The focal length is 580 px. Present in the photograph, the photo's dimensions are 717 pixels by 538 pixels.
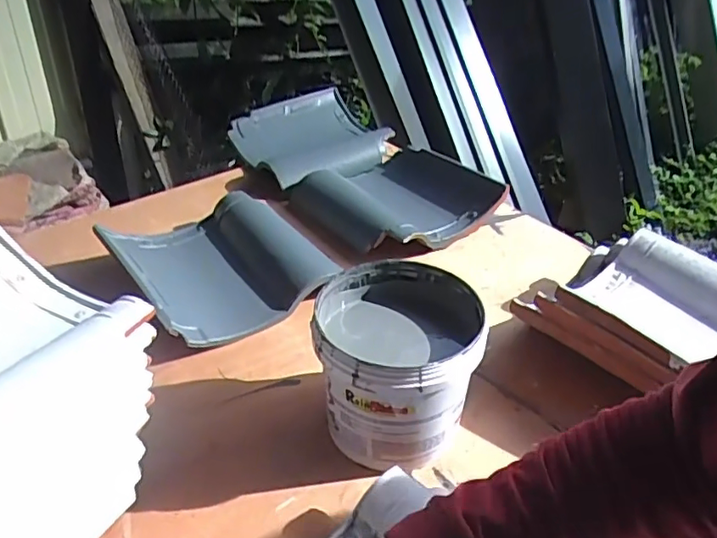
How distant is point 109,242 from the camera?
977 millimetres

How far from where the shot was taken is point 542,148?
2.71m

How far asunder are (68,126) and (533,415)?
5.764 ft

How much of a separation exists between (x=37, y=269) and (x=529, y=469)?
2.017ft

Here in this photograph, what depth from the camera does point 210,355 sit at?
853mm

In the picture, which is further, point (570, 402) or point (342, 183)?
point (342, 183)

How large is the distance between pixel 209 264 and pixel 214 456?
380 millimetres

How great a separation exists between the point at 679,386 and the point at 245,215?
2.746ft

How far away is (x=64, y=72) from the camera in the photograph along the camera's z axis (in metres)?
1.84

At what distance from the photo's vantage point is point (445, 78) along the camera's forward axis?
1.46 metres

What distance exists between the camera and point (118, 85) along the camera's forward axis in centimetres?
189.8

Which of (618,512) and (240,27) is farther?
(240,27)

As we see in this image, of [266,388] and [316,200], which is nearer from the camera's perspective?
[266,388]

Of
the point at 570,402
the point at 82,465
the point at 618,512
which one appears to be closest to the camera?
the point at 618,512

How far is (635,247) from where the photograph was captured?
890 mm

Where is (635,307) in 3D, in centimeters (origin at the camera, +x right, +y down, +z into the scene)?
(41.9, 5.8, 85.2)

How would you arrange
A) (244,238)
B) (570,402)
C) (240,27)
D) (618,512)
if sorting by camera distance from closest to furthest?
(618,512) → (570,402) → (244,238) → (240,27)

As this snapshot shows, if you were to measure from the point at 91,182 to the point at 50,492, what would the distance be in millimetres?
1226

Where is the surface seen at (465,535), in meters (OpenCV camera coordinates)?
(0.069, 0.172, 0.370)

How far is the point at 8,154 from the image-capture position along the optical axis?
1692 millimetres

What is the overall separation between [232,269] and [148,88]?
119.2 cm

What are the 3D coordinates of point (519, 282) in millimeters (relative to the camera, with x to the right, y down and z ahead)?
(284, 23, 1007)

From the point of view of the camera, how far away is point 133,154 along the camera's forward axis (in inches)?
79.95
